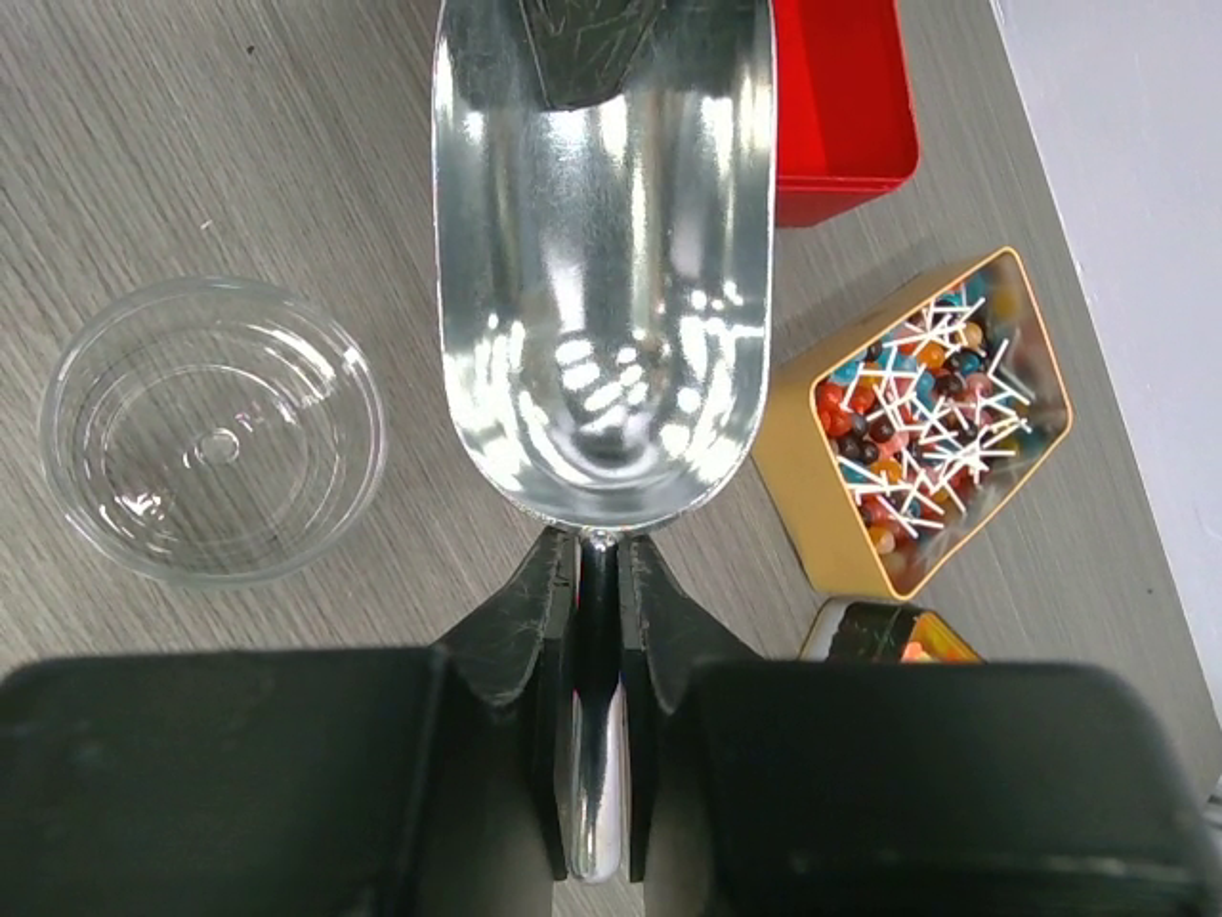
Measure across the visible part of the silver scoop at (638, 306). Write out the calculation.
Real size ≈ 5.6 cm
Edges: (442, 306), (768, 306)
Size in pixels = 768 - 442 = 326 px
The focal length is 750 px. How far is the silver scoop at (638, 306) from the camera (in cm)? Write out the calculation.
Depth = focal length × real size / size in pixels = 750 × 5.6 / 326 = 12.9 cm
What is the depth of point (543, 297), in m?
0.13
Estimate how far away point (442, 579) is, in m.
0.28
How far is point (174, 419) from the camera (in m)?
0.24
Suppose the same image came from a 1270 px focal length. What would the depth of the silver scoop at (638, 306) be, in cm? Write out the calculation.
Depth = focal length × real size / size in pixels = 1270 × 5.6 / 326 = 21.8 cm
